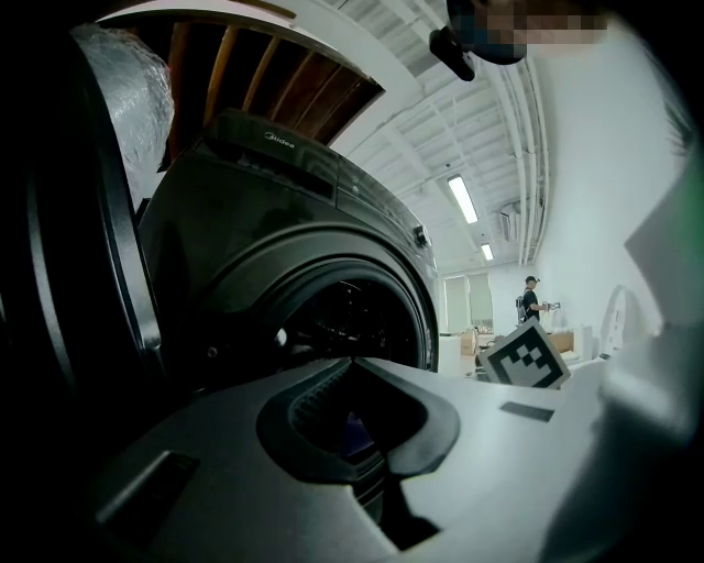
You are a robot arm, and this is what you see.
Q: Give me the depth of point (x=366, y=128).
(A) 2 feet
(B) 1 foot
(C) 4 feet
A: C
Q: Give me the depth of point (x=448, y=338).
(A) 9 feet
(B) 5 feet
A: A
Q: Give me the depth of point (x=496, y=230).
(A) 5 feet
(B) 10 feet
A: B
